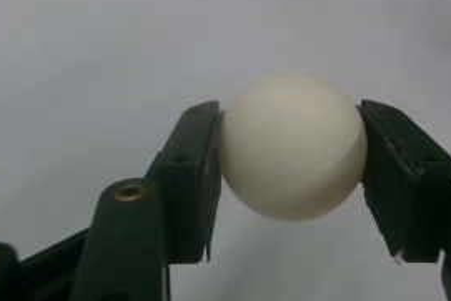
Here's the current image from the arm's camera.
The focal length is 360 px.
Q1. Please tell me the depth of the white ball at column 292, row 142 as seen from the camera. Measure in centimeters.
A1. 7.1cm

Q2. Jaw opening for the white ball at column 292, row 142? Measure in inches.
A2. 1.4in

